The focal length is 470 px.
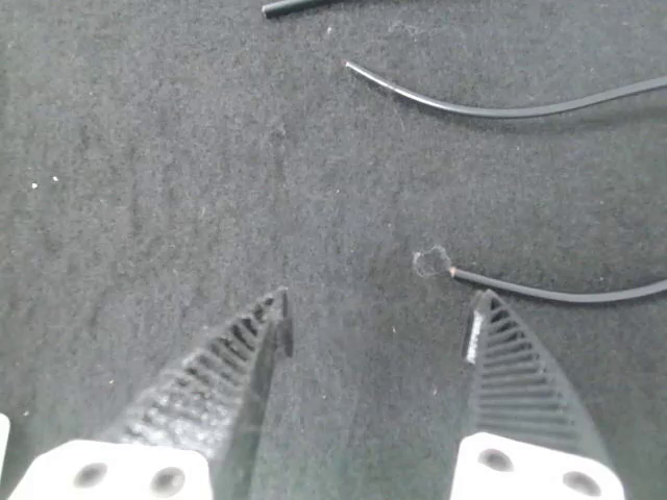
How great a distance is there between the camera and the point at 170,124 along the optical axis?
16.8 cm

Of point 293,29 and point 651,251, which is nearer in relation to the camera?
point 651,251

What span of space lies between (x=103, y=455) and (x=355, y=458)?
9.1 cm

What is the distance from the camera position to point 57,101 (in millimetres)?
174

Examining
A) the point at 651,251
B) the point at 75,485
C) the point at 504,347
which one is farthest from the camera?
the point at 651,251

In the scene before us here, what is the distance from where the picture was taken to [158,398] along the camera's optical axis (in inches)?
3.47

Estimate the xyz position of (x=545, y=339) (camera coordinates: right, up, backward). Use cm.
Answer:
(6.6, -2.9, -14.5)

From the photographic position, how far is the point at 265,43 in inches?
6.56

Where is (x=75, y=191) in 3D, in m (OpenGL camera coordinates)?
(-0.090, 0.019, -0.169)

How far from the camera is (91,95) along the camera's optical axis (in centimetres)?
17.3

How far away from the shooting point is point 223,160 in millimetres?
164

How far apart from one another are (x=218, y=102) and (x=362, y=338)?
95 mm

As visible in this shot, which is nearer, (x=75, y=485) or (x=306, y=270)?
(x=75, y=485)

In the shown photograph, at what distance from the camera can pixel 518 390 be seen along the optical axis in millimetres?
94

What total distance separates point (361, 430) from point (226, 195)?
0.09 metres

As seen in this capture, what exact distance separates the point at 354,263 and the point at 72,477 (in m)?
0.10

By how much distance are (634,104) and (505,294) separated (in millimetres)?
72

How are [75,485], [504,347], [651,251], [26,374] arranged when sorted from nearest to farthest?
[75,485] < [504,347] < [651,251] < [26,374]

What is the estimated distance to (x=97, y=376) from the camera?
0.527ft

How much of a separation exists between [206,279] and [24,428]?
0.08 meters

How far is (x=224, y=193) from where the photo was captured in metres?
0.16

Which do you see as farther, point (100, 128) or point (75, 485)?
point (100, 128)

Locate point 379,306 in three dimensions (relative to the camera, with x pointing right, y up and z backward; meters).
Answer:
(0.017, -0.020, -0.151)
